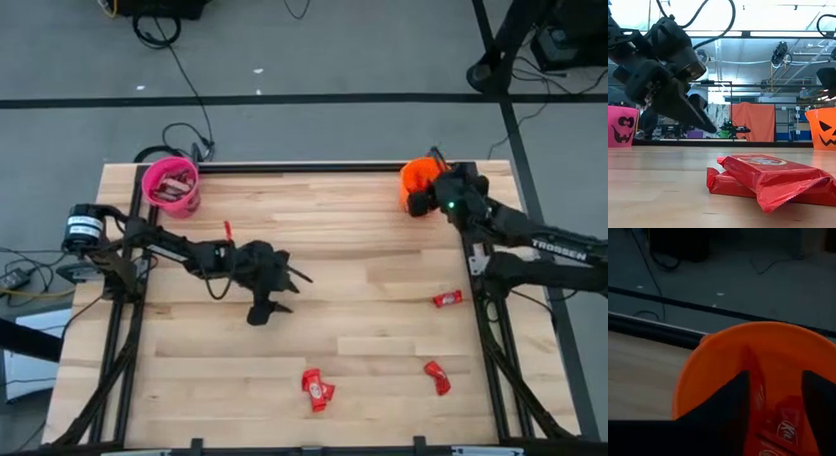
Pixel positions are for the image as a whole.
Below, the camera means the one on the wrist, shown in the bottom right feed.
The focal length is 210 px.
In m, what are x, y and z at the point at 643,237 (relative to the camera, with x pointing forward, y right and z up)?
(2.698, -0.928, 1.271)

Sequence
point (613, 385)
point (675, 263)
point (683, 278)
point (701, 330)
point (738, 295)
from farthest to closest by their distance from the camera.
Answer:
point (675, 263)
point (683, 278)
point (738, 295)
point (701, 330)
point (613, 385)

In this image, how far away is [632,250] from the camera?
244.3 centimetres

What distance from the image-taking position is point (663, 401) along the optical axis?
27.2 cm

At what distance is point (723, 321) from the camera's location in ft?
5.209

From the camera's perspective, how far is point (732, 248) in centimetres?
241.3

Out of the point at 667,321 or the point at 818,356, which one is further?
the point at 667,321

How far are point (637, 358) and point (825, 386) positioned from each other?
294mm

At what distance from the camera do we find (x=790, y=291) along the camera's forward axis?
1817mm

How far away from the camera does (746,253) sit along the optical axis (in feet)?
7.672

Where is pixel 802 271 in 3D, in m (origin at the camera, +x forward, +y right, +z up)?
(2.046, 0.841, 0.741)

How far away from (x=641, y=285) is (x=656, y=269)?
0.936 feet

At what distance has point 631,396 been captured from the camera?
280mm

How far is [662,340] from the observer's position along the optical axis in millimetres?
338

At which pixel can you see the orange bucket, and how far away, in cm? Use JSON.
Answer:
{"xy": [719, 363], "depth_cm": 19.6}

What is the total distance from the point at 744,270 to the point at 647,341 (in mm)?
1904

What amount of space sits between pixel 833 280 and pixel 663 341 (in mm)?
2084

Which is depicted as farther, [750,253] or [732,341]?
[750,253]
